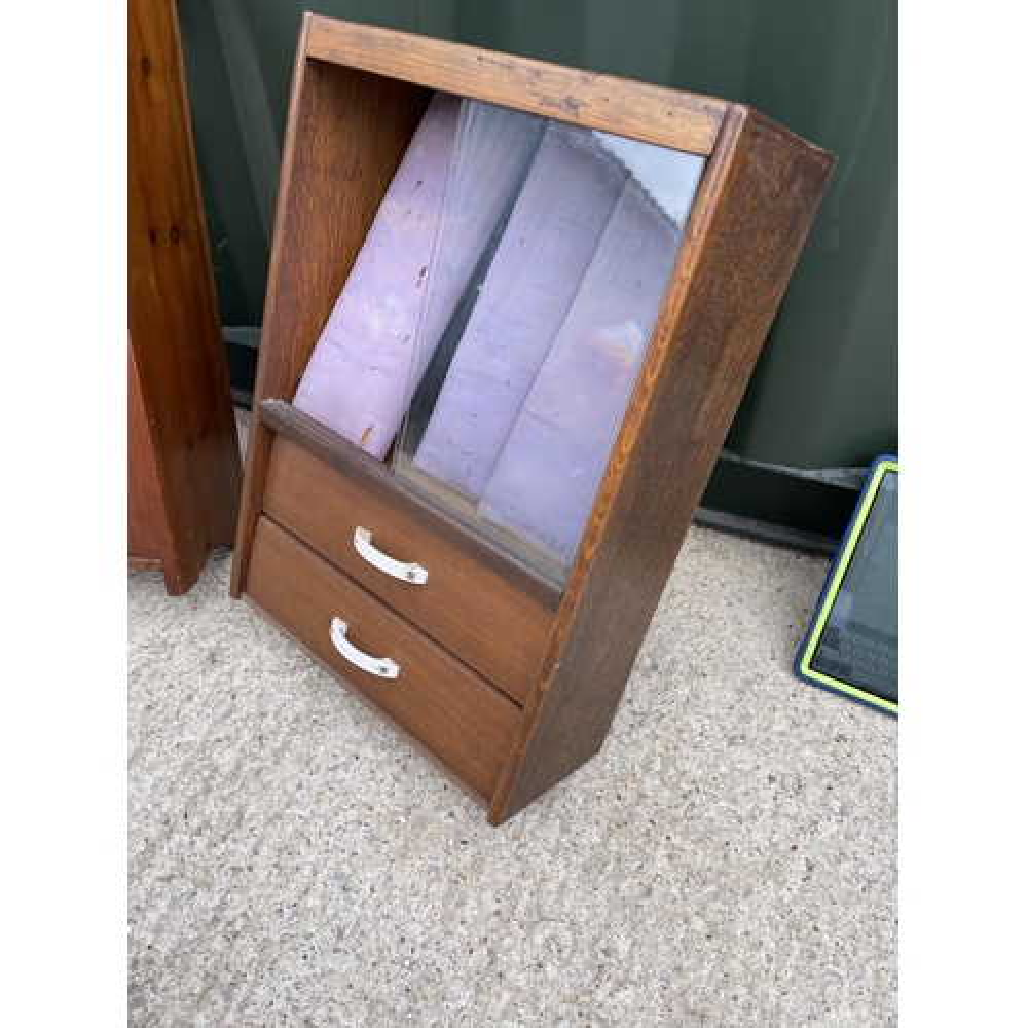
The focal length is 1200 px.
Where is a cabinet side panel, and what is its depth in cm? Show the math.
Position in the image: (669, 441)
Opposite edges: (496, 823), (786, 132)
Span in the image = √((786 − 496)² + (823 − 132)²) = 749 px
Physical span ≈ 64.6 cm
Depth = focal length × physical span ÷ span in the image = 1200 × 64.6 ÷ 749 = 103.5 cm
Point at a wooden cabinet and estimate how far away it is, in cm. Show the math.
Position in the image: (410, 533)
Opposite edges: (441, 767), (564, 70)
Span in the image = √((564 − 441)² + (767 − 70)²) = 708 px
Physical span ≈ 68.4 cm
Depth = focal length × physical span ÷ span in the image = 1200 × 68.4 ÷ 708 = 115.9 cm
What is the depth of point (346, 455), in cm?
122.1
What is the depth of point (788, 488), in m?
1.58
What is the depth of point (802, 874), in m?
1.21
